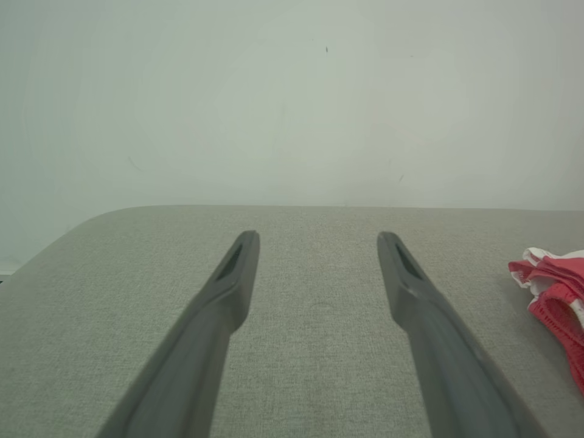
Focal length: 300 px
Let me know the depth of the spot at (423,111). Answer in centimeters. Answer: 58.1
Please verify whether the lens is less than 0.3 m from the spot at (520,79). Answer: No.
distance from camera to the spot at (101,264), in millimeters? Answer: 353
